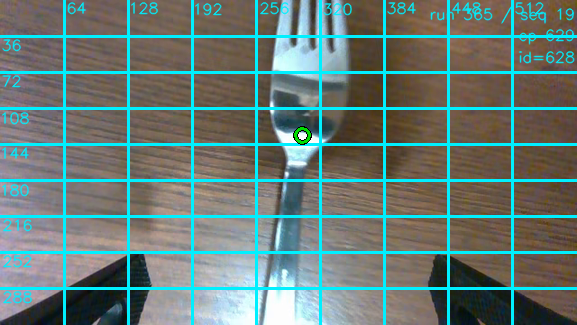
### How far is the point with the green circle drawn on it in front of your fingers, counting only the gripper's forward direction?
2.3 centimetres

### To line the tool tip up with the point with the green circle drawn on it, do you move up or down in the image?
up

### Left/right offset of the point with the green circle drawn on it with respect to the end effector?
right by 0.6 centimetres

